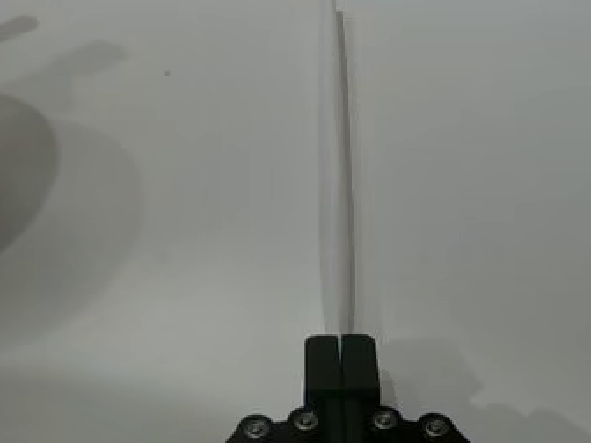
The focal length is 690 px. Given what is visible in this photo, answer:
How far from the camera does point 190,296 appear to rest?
197 mm

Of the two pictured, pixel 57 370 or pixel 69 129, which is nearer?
pixel 57 370

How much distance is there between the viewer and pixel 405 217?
21.1cm

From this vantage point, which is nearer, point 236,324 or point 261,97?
point 236,324

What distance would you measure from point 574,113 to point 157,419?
0.547 feet

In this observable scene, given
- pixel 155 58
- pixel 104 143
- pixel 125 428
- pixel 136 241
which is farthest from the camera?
pixel 155 58

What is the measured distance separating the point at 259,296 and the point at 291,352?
0.020m

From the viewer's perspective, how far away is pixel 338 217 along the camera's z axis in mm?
210

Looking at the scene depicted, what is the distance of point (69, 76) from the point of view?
0.261 meters

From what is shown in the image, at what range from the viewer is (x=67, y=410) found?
177 mm

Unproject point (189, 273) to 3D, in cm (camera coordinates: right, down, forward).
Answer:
(-3.1, 1.5, 20.2)

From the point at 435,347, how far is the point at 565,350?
33 millimetres

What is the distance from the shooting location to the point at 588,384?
0.571 ft

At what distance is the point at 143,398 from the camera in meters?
0.178

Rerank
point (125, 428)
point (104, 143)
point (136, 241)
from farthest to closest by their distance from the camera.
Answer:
point (104, 143) > point (136, 241) > point (125, 428)

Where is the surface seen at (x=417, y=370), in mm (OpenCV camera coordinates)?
(31, 38, 179)

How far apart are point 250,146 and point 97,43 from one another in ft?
0.292

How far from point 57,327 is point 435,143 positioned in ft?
0.429

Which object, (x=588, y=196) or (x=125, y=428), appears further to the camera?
(x=588, y=196)

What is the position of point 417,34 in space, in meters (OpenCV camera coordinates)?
(0.047, -0.072, 0.265)

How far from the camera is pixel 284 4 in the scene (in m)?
0.282

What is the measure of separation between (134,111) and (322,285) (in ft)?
0.329

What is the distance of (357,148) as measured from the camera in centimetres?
22.9
